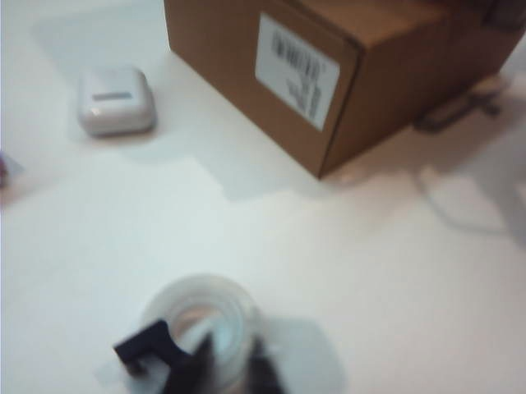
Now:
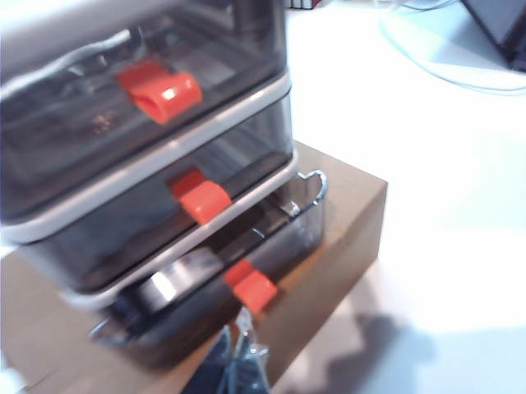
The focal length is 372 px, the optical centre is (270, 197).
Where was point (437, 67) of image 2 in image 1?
out of view
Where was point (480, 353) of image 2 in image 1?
out of view
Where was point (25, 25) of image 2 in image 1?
out of view
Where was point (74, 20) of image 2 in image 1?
out of view
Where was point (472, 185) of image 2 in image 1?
out of view
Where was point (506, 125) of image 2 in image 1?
out of view
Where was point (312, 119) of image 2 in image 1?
out of view
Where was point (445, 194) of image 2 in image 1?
out of view
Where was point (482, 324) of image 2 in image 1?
out of view
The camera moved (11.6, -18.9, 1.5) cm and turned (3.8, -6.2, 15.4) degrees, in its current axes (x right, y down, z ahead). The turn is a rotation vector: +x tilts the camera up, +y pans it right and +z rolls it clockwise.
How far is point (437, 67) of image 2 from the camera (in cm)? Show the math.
In image 1: out of view, so can't triangulate
Depth ≈ 48.8 cm
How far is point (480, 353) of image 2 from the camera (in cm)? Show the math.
In image 1: out of view, so can't triangulate
Depth ≈ 25.6 cm
